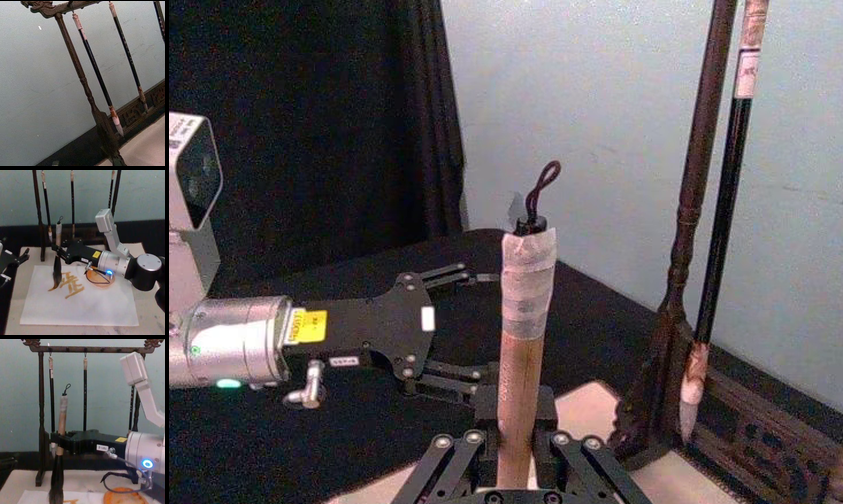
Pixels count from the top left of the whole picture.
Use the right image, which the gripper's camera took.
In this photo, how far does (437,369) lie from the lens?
10.94 inches

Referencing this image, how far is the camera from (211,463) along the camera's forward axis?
355 millimetres

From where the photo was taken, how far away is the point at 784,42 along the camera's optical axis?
359 millimetres

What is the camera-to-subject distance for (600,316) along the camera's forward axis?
1.796ft

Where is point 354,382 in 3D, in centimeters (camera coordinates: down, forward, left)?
(12.8, 43.8, 15.0)

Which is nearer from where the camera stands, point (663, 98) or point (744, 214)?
point (744, 214)

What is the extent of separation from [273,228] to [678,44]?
2.234 feet

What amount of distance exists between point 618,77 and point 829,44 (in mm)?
214

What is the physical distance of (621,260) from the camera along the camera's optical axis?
0.58 m

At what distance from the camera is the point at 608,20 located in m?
0.50

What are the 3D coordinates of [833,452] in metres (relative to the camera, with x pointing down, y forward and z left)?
(0.095, 0.216, -0.155)

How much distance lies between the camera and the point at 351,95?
790 mm

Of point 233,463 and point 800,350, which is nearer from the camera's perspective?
point 233,463

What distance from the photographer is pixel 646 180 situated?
51.6 cm

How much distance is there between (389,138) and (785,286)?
2.262 ft

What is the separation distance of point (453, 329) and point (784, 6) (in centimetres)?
43.5

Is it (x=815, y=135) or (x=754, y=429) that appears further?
(x=815, y=135)

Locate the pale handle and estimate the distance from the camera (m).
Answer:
(524, 313), 0.113 m
